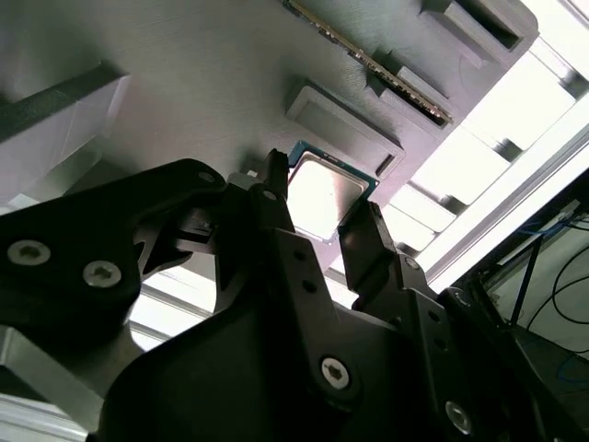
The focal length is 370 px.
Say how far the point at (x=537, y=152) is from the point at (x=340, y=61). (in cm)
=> 11.9
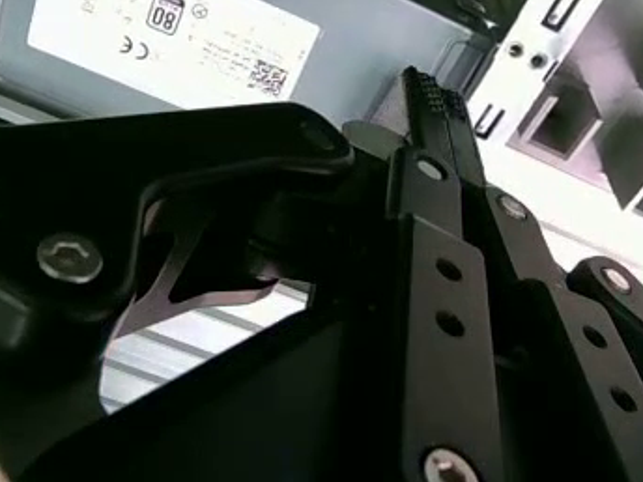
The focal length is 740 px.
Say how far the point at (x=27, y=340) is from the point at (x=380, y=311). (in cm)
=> 3.9
